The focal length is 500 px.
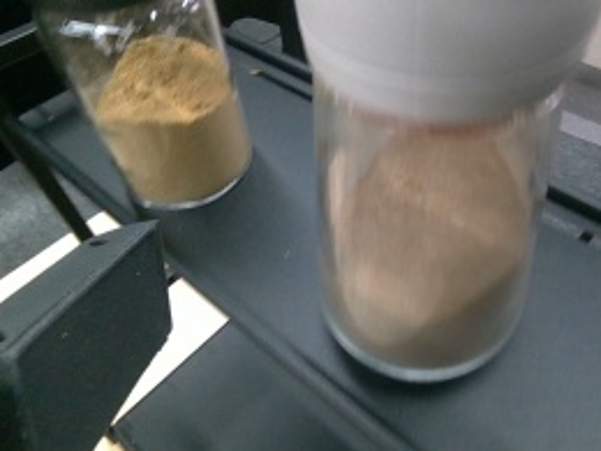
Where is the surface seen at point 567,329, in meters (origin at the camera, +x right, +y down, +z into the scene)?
(0.093, 0.036, 0.166)

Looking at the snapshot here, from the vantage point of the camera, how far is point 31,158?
28.1cm

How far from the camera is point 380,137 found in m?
0.110

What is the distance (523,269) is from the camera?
0.140 m

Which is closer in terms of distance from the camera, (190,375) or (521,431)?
(521,431)

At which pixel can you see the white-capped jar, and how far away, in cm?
(428,241), 12.2 cm

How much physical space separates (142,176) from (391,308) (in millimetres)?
124

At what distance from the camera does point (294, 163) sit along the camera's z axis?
0.781ft

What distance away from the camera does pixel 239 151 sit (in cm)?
22.7

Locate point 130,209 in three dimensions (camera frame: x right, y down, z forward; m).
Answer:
(-0.073, -0.007, 0.229)

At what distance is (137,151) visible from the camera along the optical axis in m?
0.202

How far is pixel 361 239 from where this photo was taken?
0.431 feet

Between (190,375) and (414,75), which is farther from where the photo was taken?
(190,375)

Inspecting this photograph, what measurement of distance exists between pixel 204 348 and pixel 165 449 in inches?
3.81

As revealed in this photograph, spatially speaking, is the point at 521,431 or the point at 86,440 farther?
the point at 521,431

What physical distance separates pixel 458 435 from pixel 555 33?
0.375 ft

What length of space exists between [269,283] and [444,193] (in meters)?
0.096

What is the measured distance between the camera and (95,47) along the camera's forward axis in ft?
0.568
